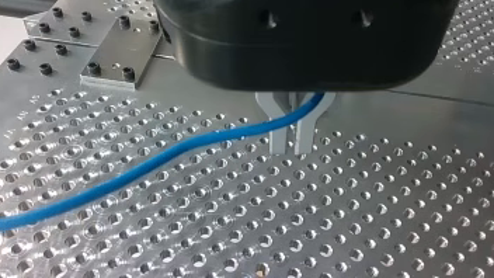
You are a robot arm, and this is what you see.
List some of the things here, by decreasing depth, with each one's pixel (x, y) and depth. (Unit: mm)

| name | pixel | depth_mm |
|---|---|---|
| black bolt | [124, 20] | 430 |
| metal plate | [135, 45] | 412 |
| black bolt | [11, 63] | 374 |
| black bolt | [94, 69] | 372 |
| black bolt | [128, 73] | 372 |

